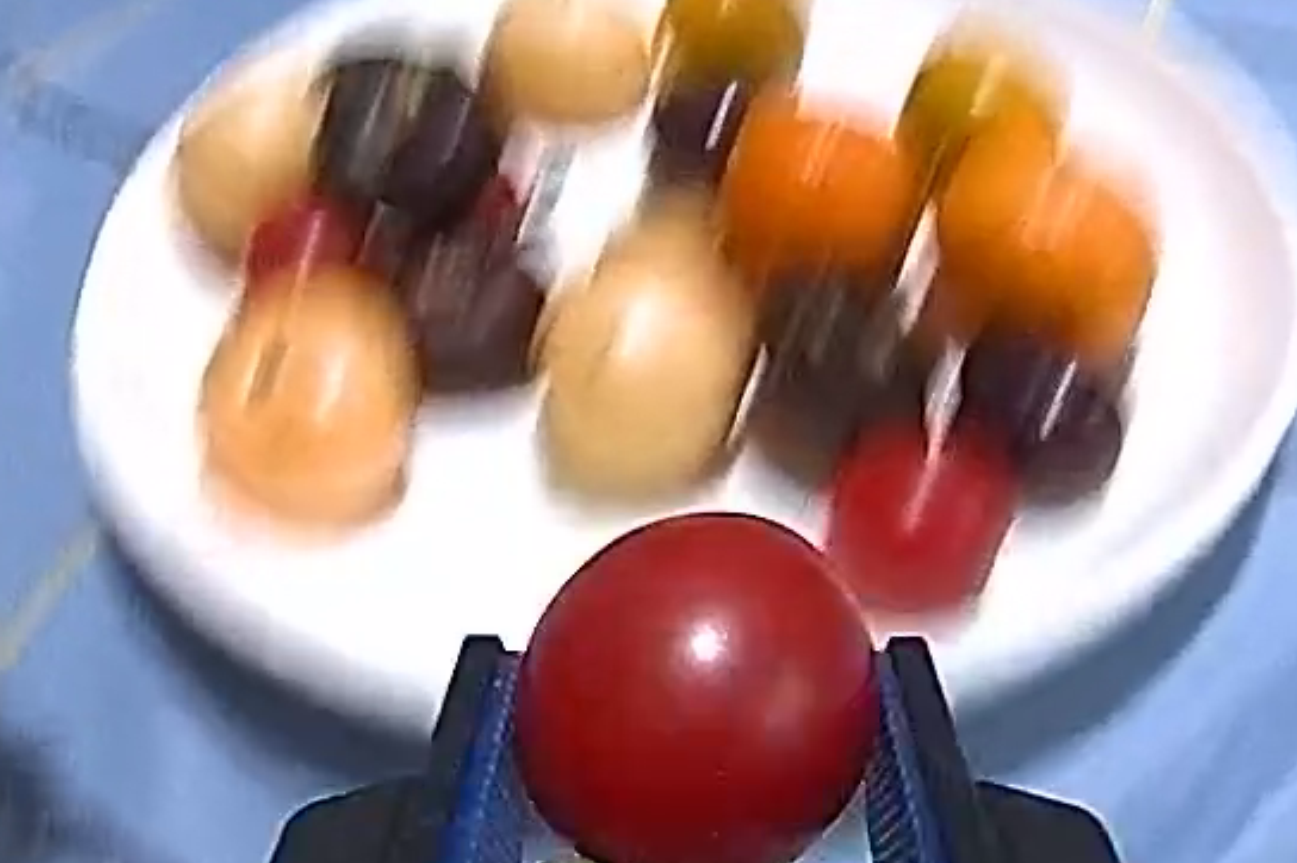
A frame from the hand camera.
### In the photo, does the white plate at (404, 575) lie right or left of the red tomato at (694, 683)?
left

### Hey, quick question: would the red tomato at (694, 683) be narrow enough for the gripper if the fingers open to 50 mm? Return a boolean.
True

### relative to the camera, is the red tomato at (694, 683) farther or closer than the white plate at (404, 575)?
closer

